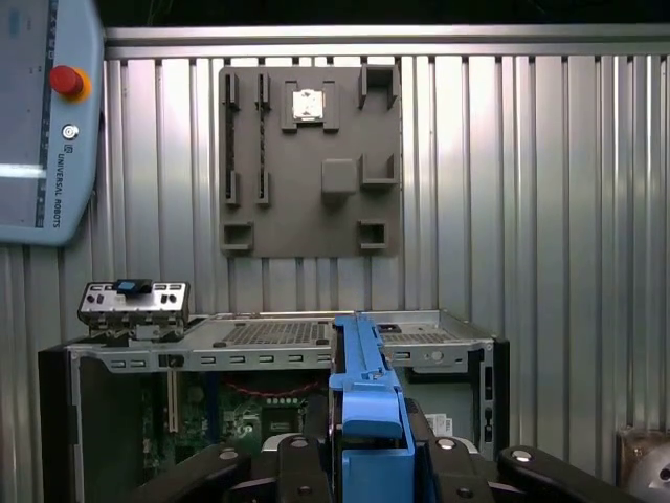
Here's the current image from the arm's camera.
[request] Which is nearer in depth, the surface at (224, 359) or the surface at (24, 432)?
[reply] the surface at (224, 359)
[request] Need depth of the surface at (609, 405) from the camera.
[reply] 0.492 m
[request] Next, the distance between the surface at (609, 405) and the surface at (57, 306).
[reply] 0.664 m
